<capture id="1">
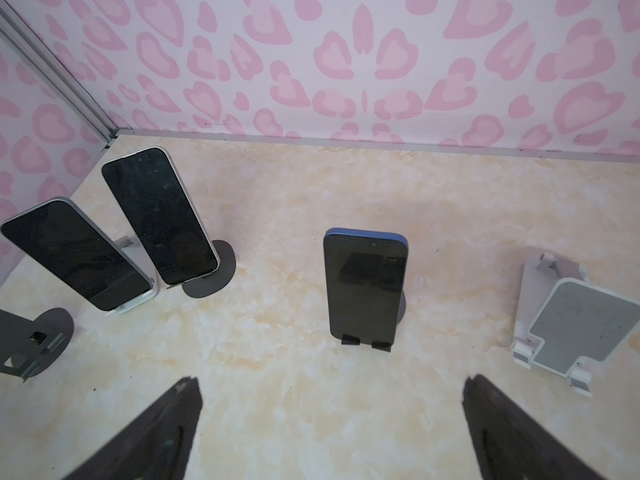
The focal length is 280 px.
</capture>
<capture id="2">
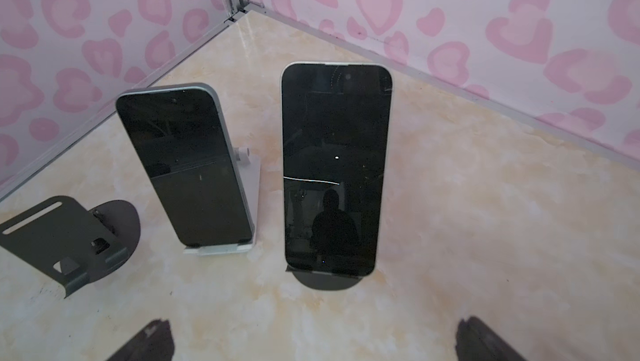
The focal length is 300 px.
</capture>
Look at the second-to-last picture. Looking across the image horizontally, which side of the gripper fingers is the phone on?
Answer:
left
